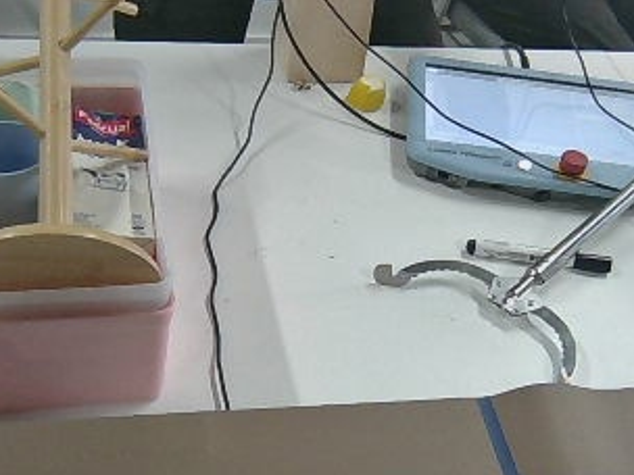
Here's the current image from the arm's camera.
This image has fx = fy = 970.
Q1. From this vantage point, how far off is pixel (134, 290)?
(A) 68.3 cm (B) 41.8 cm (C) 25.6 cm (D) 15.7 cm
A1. (A)

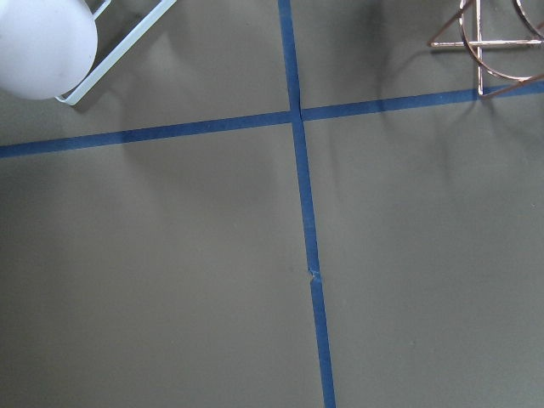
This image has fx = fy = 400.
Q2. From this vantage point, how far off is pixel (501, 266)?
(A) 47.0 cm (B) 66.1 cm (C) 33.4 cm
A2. (C)

